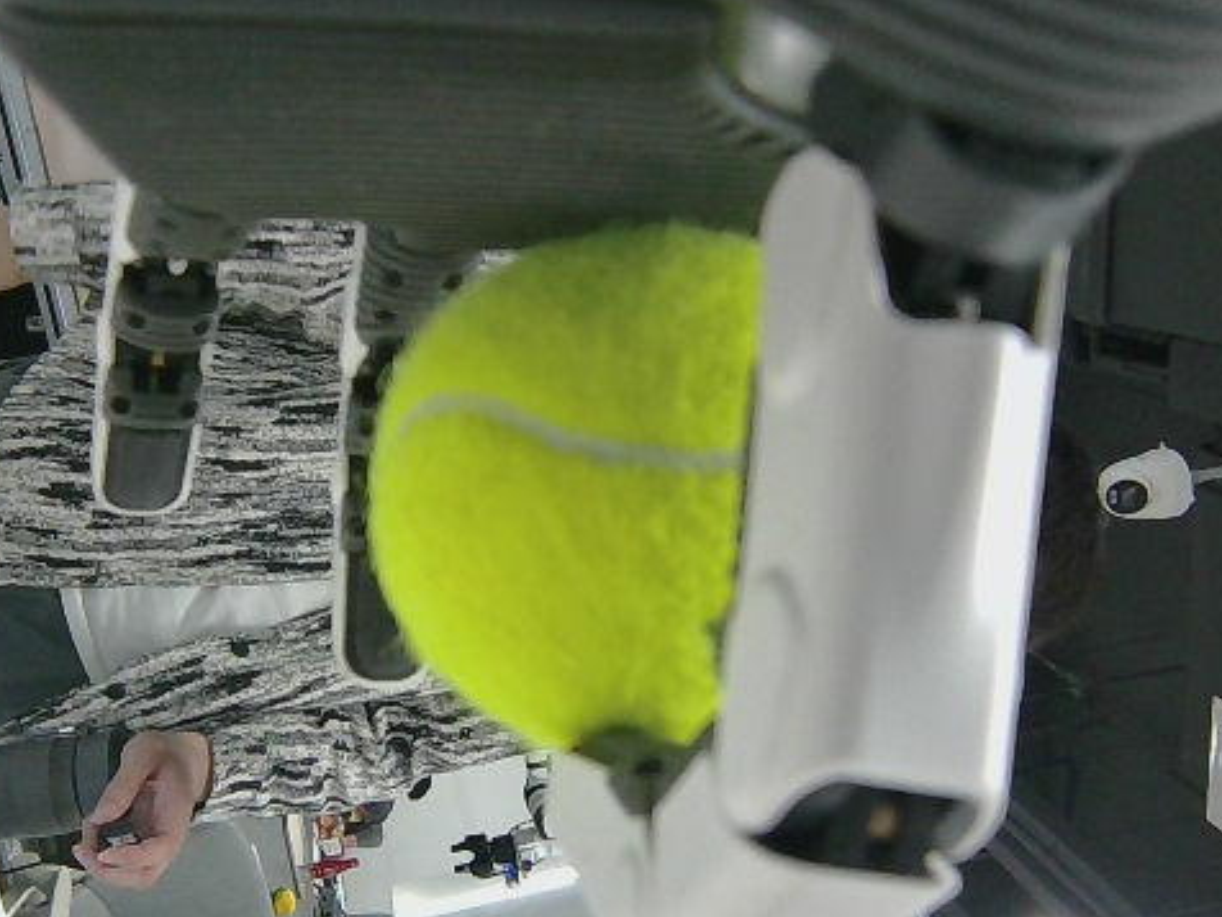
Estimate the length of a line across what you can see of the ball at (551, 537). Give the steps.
Physical size ≈ 4.4 cm
Endpoints: (532, 745), (580, 236)
Apparent size = sqrt((580 - 532)^2 + (745 - 236)^2) = 511 px
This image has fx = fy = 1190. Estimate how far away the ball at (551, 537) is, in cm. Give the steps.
Depth = focal length * physical size / apparent size = 1190 * 4.4 / 511 = 10.2 cm
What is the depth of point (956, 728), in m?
0.070
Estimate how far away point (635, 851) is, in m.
0.092
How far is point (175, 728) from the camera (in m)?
1.142
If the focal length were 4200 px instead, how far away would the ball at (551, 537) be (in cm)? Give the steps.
Depth = focal length * physical size / apparent size = 4200 * 4.4 / 511 = 36.2 cm
